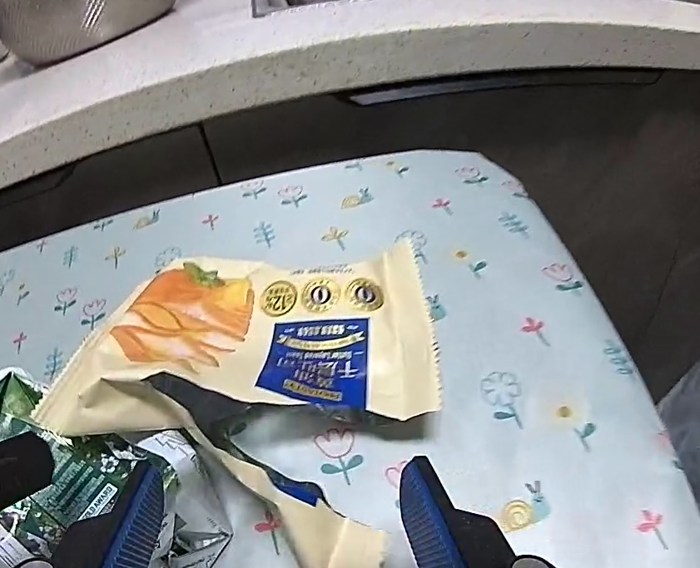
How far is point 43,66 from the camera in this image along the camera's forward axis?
0.49 meters

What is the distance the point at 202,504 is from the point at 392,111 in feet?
1.05

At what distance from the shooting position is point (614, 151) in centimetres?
44.1

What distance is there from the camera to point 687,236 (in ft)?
1.75

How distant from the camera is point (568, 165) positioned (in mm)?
447

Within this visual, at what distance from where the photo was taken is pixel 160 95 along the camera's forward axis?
0.34m

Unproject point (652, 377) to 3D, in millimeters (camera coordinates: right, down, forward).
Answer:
(497, 135, 726)

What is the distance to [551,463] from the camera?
17.0 centimetres

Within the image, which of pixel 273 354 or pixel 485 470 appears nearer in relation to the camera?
pixel 485 470

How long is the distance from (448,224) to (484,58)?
170mm

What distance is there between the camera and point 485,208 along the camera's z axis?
0.28 metres

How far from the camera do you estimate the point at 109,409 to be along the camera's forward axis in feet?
0.52

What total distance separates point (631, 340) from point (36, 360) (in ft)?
2.31

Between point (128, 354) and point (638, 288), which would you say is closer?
point (128, 354)

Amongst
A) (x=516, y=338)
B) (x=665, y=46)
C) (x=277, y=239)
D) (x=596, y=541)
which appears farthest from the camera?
(x=665, y=46)

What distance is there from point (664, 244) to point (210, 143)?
51.0 cm

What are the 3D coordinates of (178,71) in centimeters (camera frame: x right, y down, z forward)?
(-11.8, -15.7, 33.7)

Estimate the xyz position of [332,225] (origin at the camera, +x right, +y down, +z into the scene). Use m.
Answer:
(-0.009, -0.032, 0.284)

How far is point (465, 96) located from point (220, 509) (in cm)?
34.3

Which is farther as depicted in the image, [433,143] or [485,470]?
[433,143]

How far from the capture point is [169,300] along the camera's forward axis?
0.20 metres

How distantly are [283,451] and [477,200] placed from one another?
179mm

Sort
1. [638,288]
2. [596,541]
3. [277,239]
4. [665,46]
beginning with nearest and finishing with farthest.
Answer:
[596,541] < [277,239] < [665,46] < [638,288]
